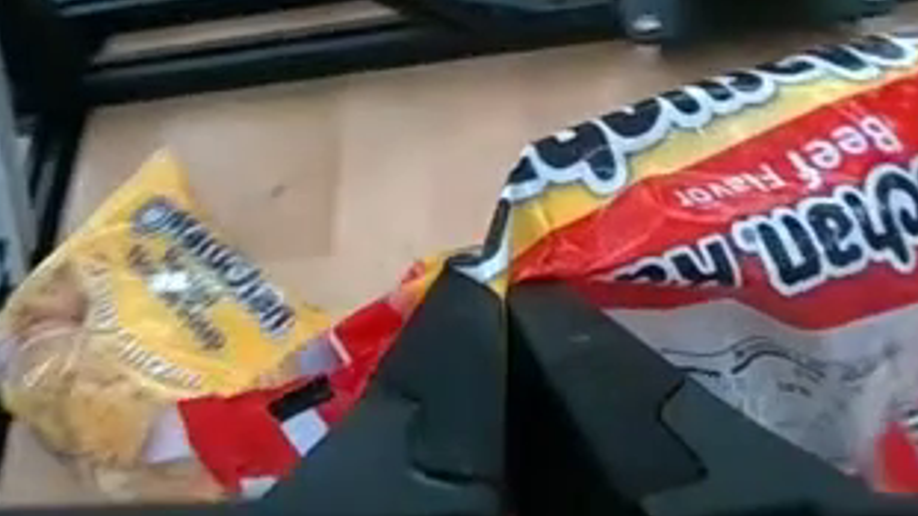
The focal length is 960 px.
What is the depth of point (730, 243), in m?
0.111
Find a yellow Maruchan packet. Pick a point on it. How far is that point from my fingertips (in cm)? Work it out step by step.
Where the fingertips would meet: pixel (511, 314), depth ≈ 10.9 cm
Yellow Maruchan packet: pixel (146, 325), depth ≈ 39.2 cm
Ahead = object depth - fingertip depth = 39.2 - 10.9 = 28.3 cm
Right of the fingertips ≈ -12.1 cm
Down from the fingertips ≈ 5.3 cm
Distance = sqrt(ahead^2 + right^2 + down^2) = sqrt(28.3^2 + (-12.1)^2 + 5.3^2) = 31.2 cm
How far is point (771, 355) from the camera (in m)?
0.113
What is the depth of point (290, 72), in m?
0.505
